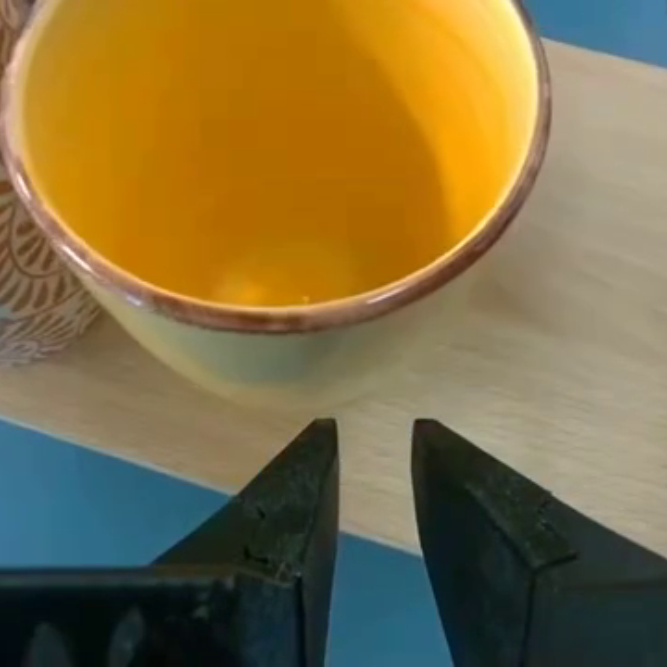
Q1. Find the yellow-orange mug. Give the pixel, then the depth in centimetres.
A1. (282,149), 14.1 cm

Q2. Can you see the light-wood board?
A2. Yes.

